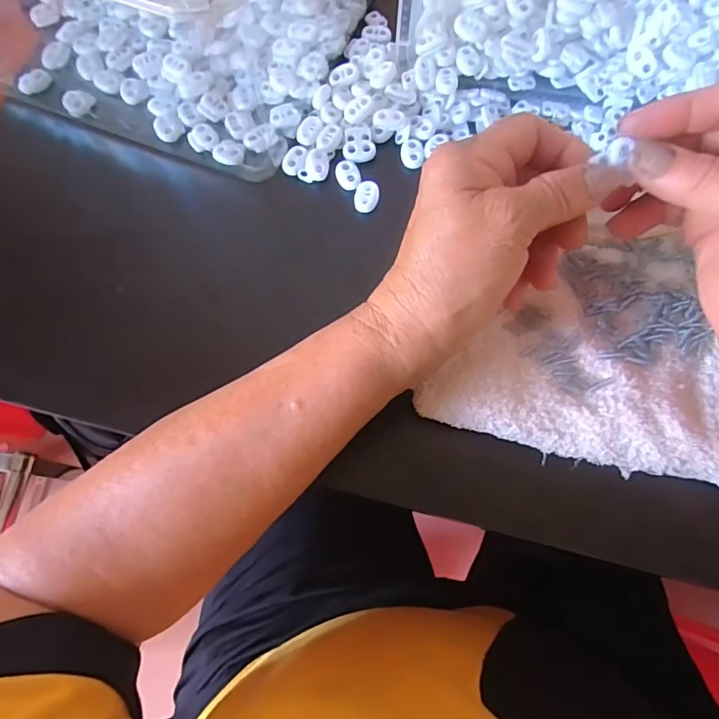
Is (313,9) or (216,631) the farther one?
(216,631)

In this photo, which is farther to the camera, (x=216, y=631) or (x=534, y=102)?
(x=216, y=631)

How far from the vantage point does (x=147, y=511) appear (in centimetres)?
22.2

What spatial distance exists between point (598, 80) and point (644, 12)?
0.049 m

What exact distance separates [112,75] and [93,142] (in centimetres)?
5.2

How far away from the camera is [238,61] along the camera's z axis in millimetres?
369

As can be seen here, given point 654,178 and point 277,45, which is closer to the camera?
point 654,178

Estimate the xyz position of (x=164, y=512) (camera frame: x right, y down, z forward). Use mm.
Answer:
(-85, 67, 223)

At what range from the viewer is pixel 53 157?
36.4cm

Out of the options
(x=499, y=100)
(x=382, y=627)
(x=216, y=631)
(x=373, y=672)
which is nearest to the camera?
(x=373, y=672)

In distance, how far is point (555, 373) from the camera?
0.280 meters

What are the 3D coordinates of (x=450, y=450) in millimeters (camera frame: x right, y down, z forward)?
(53, 53, 292)

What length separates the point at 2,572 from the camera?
21.8 cm

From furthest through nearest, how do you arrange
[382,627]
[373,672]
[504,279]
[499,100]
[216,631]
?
[216,631] > [499,100] > [382,627] > [373,672] > [504,279]

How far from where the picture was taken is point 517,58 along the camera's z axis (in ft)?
1.118

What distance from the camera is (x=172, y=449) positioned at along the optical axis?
231 millimetres

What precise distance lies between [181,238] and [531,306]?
9.90 inches

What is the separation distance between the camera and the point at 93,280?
0.355 meters

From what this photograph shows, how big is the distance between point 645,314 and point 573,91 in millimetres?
170

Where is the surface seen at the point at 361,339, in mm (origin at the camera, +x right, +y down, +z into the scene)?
(1, -9, 227)

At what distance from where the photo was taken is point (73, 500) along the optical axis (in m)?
0.233

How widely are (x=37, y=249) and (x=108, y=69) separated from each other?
14.6cm

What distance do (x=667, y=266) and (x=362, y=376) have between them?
20.6 centimetres
